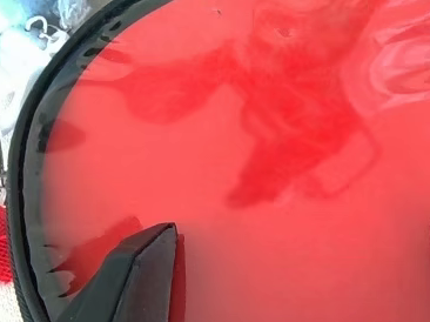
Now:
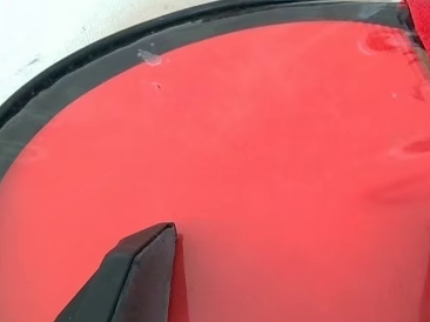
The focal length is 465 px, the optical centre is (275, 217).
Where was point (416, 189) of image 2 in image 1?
out of view
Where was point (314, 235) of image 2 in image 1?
[363, 149]
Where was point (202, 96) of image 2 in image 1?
[258, 27]
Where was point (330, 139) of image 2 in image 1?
[379, 66]
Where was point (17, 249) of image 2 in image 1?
[91, 157]
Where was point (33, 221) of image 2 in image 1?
[105, 133]
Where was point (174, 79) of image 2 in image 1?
[231, 11]
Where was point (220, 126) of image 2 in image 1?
[275, 53]
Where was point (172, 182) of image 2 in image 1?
[231, 101]
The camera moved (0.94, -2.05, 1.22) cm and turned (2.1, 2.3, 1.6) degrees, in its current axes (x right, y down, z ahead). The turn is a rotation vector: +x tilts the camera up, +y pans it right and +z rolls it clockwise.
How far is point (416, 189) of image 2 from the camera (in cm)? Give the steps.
In image 1: out of view, so can't triangulate
Estimated depth: about 13.1 cm
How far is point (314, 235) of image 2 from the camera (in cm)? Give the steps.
In image 1: (363, 149)
Lens distortion: small
With the camera's turn undone = (363, 149) rotated by (-2.1, -2.3, -1.6) degrees = (342, 165)
Disparity in y = 165 - 235 = -70 px
Pixels from centre = 165 - 217 = -52 px
Depth = (focal length * move down - pixels from centre * move ahead) / disparity = (465 * (-2.05) - (-52) * 1.22) / (-70) = (-953.25 - (-63.44)) / (-70) = -889.81 / (-70) = 12.7 cm
